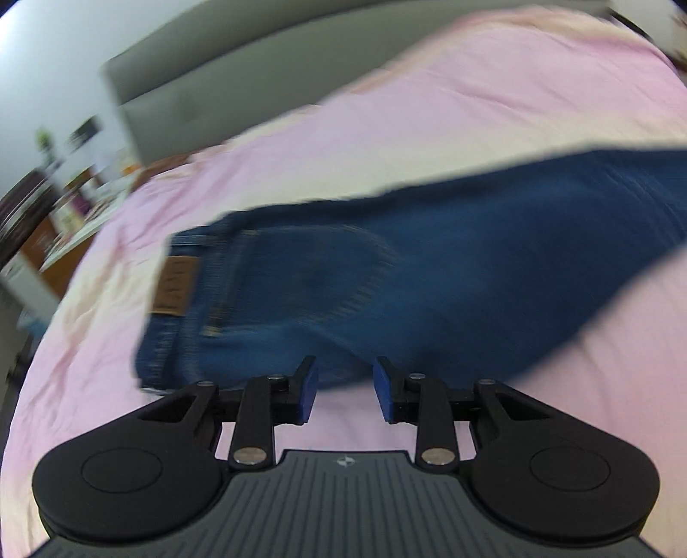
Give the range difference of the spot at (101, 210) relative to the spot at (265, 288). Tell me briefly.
Approximately 70.1 centimetres.
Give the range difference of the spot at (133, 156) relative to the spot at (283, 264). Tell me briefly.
Approximately 72.3 centimetres.
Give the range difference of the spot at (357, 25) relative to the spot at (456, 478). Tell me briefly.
Approximately 63.0 centimetres.
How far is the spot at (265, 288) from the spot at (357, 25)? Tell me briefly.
~83.1 centimetres
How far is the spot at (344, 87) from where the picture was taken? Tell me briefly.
77.0 centimetres, roughly.
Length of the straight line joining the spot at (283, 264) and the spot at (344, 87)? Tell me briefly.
Just about 69.3 centimetres.
